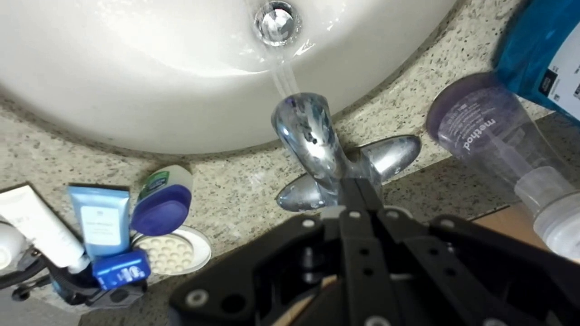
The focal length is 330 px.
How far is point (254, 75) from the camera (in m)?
0.345
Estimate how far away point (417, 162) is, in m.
0.355
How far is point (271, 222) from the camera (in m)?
0.385
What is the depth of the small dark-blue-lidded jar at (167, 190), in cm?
28.6
